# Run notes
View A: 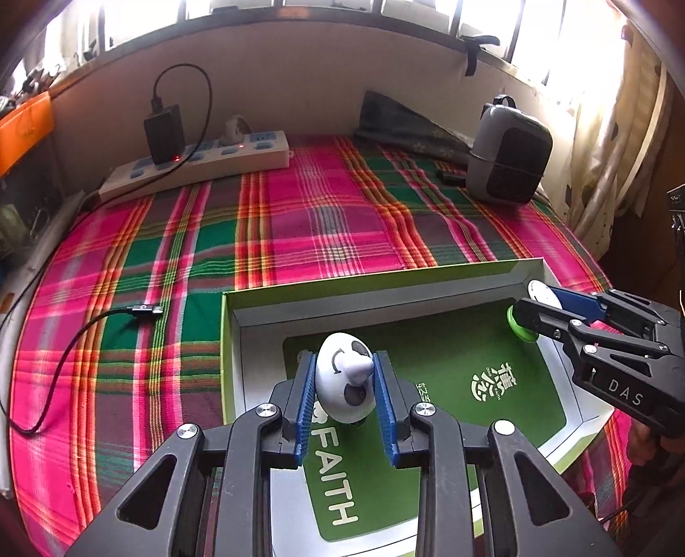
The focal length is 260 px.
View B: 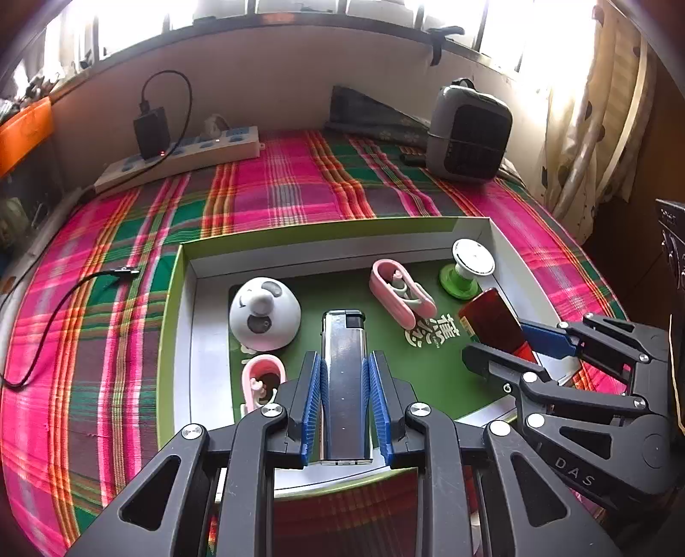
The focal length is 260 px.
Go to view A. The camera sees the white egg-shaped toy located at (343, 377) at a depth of 110 mm.
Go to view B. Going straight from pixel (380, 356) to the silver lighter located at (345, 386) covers 20 mm.
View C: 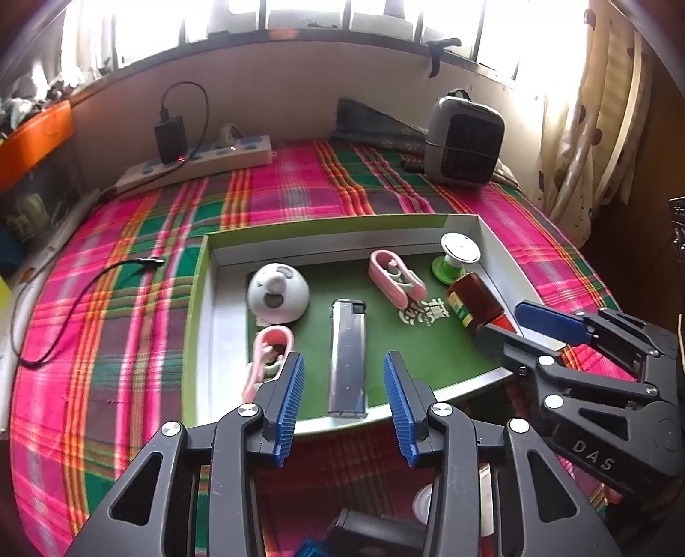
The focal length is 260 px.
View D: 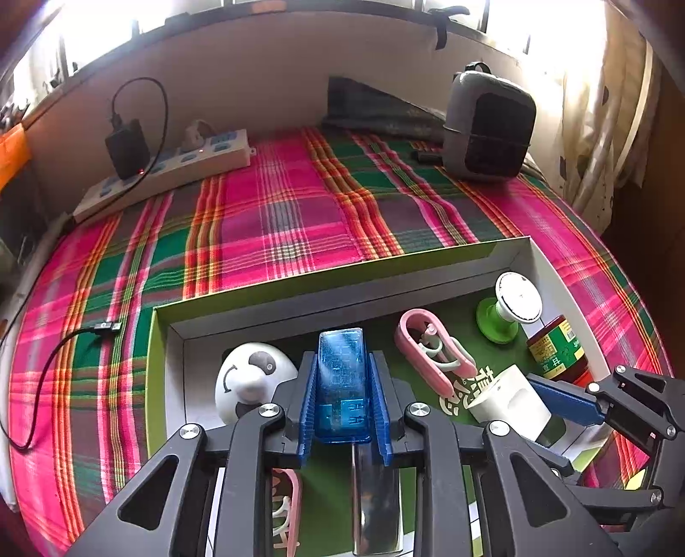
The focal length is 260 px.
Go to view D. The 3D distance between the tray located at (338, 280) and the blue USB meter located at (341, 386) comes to 52 mm.
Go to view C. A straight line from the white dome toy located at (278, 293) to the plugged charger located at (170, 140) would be 321 mm long.
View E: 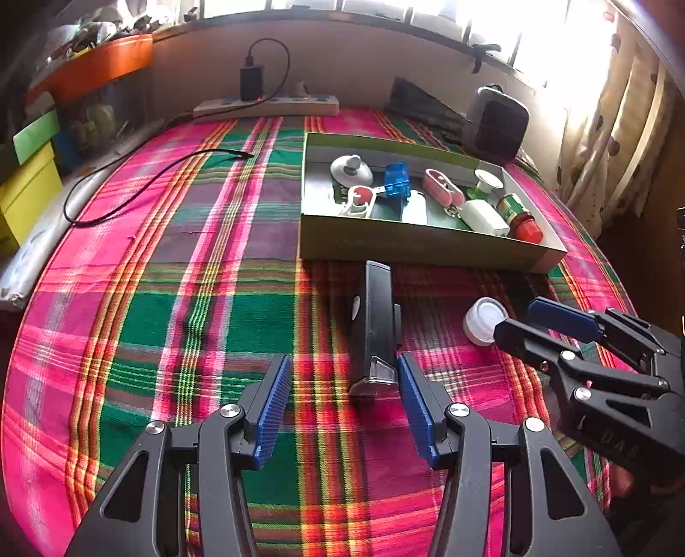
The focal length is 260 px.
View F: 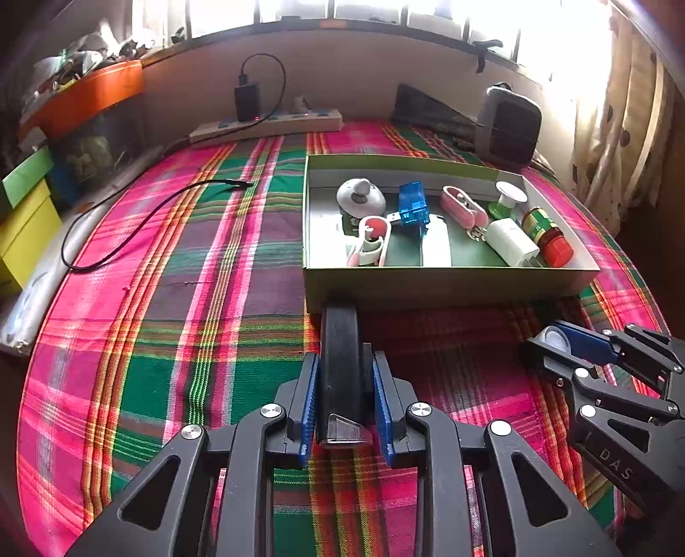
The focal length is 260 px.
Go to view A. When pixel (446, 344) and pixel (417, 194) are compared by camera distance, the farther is pixel (417, 194).
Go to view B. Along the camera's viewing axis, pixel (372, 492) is 103 mm out.
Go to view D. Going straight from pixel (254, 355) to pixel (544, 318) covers 190 mm.
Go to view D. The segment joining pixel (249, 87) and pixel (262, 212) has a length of 228 mm.
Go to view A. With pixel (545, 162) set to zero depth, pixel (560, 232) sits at 63 mm.
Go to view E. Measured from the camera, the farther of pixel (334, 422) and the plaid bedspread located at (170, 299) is the plaid bedspread located at (170, 299).
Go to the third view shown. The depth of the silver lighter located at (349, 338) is 159 mm.
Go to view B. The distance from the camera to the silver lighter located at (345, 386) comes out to 113 mm.
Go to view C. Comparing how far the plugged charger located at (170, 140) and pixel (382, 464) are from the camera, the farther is the plugged charger located at (170, 140).
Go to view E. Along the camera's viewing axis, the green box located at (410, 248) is 167 mm out.
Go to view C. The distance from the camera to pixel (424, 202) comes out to 293 mm.
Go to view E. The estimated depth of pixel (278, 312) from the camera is 146 mm.
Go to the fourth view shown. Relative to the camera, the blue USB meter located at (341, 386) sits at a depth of 106 mm.
